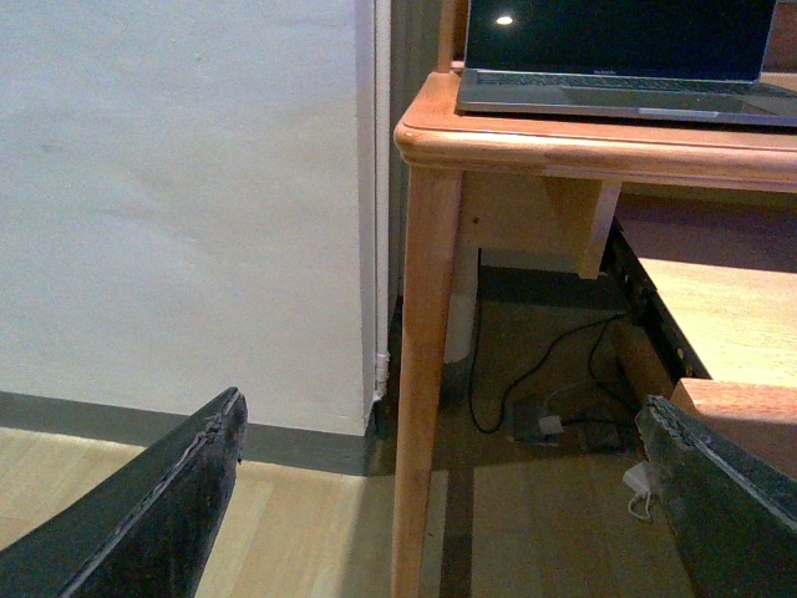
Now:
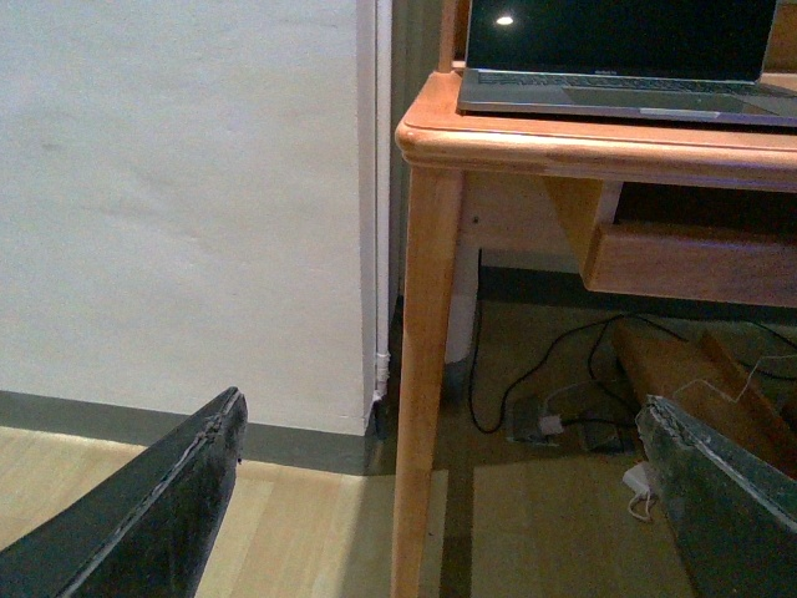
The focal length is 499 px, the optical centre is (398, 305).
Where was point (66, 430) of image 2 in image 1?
[65, 431]
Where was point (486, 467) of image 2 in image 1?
[486, 467]
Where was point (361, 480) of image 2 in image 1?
[361, 480]
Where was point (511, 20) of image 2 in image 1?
[510, 20]
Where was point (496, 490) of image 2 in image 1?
[495, 490]
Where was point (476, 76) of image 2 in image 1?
[475, 76]
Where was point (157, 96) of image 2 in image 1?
[156, 97]
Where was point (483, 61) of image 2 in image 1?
[482, 61]
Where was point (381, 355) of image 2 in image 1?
[381, 355]
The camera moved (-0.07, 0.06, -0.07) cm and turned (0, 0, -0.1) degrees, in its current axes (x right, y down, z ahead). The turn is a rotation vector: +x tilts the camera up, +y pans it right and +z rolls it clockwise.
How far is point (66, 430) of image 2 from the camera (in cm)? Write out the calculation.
Same point in image 1: (65, 431)
Lens distortion: small
Without the rotation = (65, 431) rotated by (0, 0, 0.1) degrees = (65, 430)
Disparity in x = 65 - 66 = -1 px, too small to triangulate
Depth ≈ 104.0 cm
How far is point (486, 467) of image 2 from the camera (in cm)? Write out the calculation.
Same point in image 1: (486, 467)
Lens distortion: small
Without the rotation = (486, 467) rotated by (0, 0, 0.1) degrees = (486, 467)
Disparity in x = 486 - 486 = 0 px, too small to triangulate
Depth ≈ 103.5 cm
